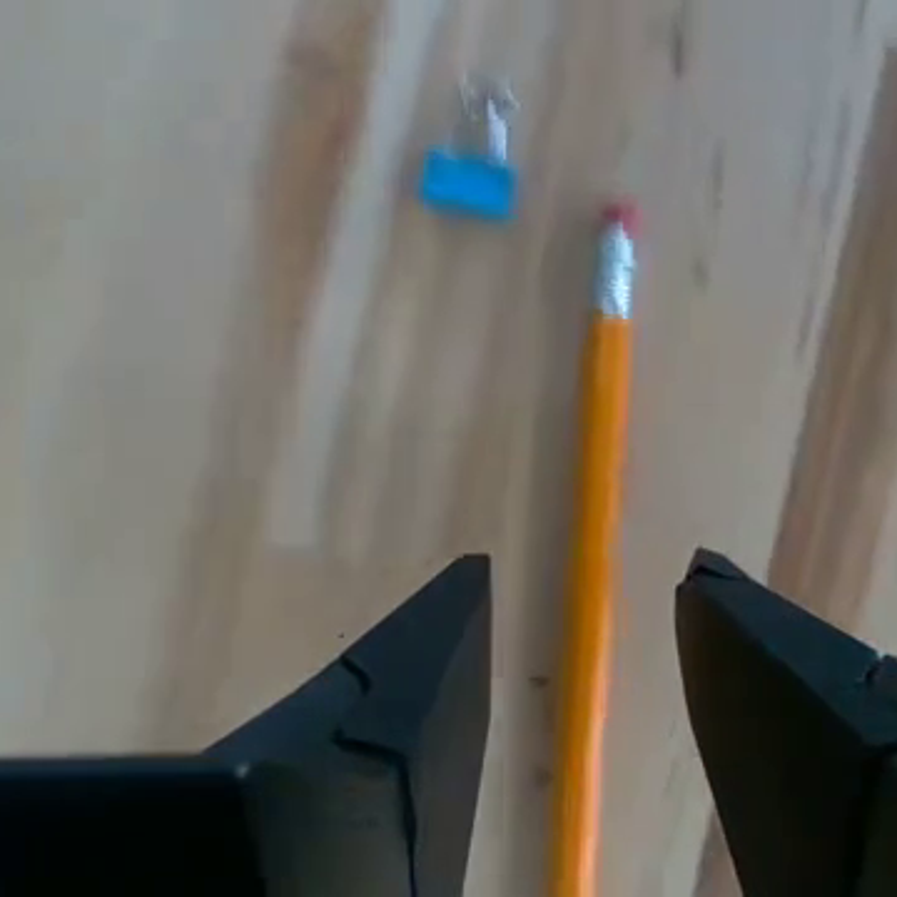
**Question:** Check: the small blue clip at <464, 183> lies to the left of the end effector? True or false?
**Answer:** True.

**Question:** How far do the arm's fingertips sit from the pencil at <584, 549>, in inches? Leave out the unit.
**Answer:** 0.9

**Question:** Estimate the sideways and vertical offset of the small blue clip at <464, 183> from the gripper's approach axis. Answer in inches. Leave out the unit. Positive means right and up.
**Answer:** (-0.8, 2.0)

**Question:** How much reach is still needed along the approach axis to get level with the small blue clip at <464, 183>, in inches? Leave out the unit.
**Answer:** 1.7

